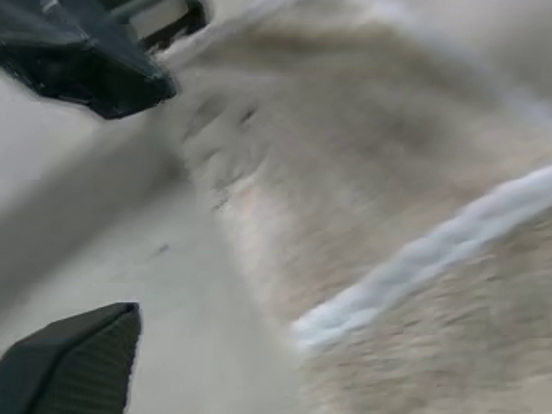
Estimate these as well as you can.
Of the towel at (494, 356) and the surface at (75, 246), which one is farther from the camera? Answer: The surface at (75, 246) lies farther out.
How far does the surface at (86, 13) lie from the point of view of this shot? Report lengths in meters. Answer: The camera is 0.167 meters from the surface at (86, 13).
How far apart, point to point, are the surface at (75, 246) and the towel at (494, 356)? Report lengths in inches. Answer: That's roughly 6.8 inches.
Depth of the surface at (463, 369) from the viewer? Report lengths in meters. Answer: About 0.154 meters.
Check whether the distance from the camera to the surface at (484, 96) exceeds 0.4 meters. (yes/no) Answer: No.
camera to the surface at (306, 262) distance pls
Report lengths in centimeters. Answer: Depth: 19.7 centimeters.
